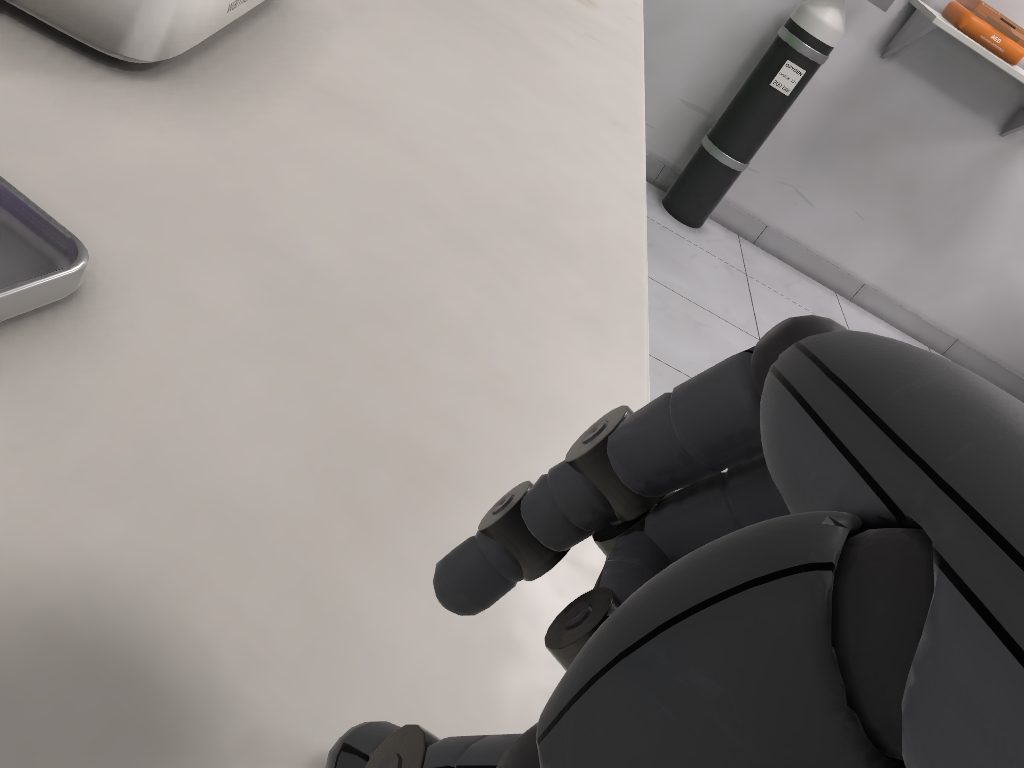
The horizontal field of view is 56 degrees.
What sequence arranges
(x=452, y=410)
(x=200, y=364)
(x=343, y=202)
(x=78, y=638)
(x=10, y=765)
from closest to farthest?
(x=10, y=765)
(x=78, y=638)
(x=200, y=364)
(x=452, y=410)
(x=343, y=202)

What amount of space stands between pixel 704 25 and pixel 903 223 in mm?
1022

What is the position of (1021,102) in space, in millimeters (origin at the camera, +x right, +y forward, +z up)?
(1687, 3185, 932)

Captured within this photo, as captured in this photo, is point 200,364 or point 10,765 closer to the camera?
point 10,765

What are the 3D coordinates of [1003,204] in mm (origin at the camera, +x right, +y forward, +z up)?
(1725, 3377, 630)

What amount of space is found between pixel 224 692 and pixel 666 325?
2496 millimetres

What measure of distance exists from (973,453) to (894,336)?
3.78 meters

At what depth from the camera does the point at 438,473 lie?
0.974ft

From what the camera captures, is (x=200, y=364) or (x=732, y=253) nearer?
(x=200, y=364)

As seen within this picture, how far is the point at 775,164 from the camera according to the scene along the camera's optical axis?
338.8 cm

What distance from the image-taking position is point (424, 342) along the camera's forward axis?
0.35 meters

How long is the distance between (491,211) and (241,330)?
18.5 cm

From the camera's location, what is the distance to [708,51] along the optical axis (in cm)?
320.6

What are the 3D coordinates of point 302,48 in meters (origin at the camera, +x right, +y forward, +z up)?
(-0.106, 0.485, 0.169)

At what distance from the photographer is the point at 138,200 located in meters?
0.32

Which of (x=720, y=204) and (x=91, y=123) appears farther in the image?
(x=720, y=204)

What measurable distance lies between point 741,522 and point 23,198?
0.761ft

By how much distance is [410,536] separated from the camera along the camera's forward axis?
27.1 cm

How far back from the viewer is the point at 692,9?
3.14m

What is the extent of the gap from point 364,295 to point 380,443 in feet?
0.25

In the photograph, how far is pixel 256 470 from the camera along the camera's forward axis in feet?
0.85

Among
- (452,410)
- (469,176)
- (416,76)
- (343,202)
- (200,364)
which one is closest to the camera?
(200,364)

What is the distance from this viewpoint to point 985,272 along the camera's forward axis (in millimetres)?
3520
